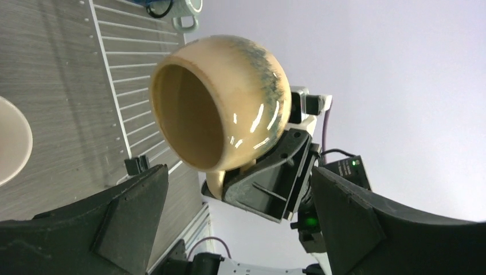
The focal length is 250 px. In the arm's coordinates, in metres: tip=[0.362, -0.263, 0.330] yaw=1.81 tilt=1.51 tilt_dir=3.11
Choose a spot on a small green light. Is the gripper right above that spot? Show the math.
Small green light: at (310, 220)
Where the gripper would land: left of the picture
Error right in the picture: about 0.237 m
Error up in the picture: about -0.009 m
Picture right, in the arm's axes = (cos(yaw), sin(yaw)) = (cos(1.81), sin(1.81)) = (-0.237, 0.972)
Picture up, in the arm's axes = (-sin(yaw), cos(yaw)) = (-0.972, -0.237)
Move = error right * picture right + error up * picture up = 0.237 * (-0.237, 0.972) + (-0.009) * (-0.972, -0.237) = (-0.047, 0.232) m
Target = tip + move = (0.362, -0.263) + (-0.047, 0.232) = (0.315, -0.031) m
Distance to move = sqrt((-0.047)^2 + 0.232^2) = 0.237 m
Lined up (within 0.02 m)? 0.237 >= 0.02, so no
